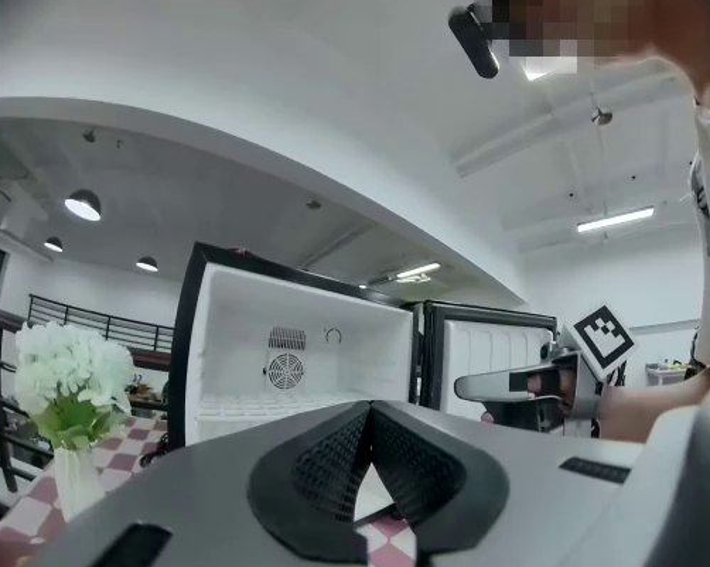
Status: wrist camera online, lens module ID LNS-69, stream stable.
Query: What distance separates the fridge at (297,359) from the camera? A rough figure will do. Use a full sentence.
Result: The camera sees the fridge at (297,359) at a depth of 47 cm.
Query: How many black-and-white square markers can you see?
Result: One
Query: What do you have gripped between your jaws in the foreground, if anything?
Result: Nothing that I can see
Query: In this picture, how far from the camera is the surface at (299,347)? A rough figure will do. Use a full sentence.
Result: In this image, the depth of the surface at (299,347) is roughly 49 cm.
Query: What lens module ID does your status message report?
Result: LNS-69
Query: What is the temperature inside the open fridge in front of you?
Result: I can't tell from the photo
